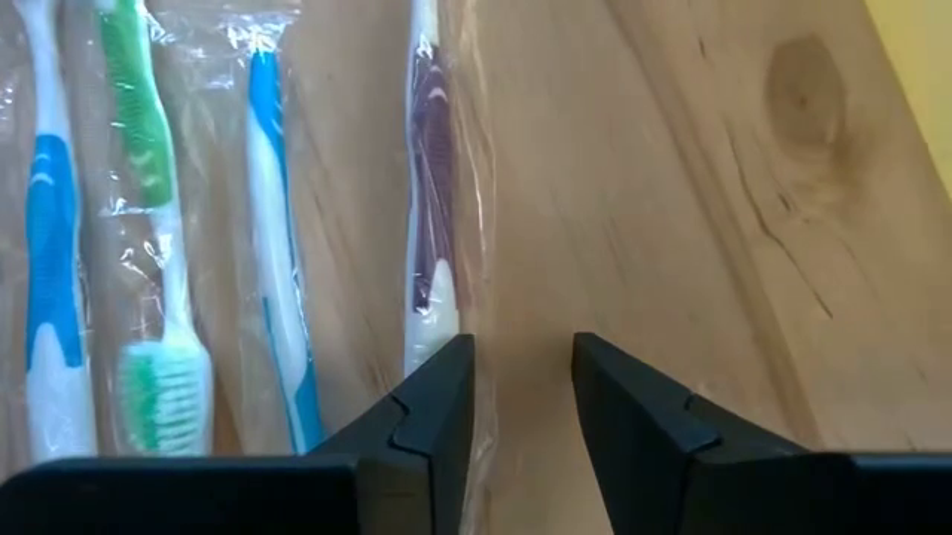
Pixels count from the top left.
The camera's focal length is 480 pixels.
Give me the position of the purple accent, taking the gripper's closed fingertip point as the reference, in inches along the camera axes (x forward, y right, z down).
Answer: (0.2, -0.9, -2.0)
